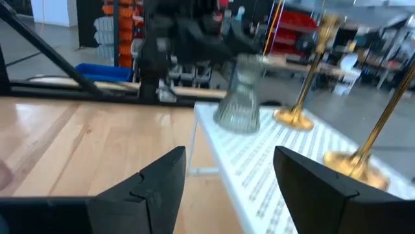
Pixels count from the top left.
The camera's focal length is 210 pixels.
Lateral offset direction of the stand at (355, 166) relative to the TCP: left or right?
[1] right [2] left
1
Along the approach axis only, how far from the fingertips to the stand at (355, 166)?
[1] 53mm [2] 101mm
2
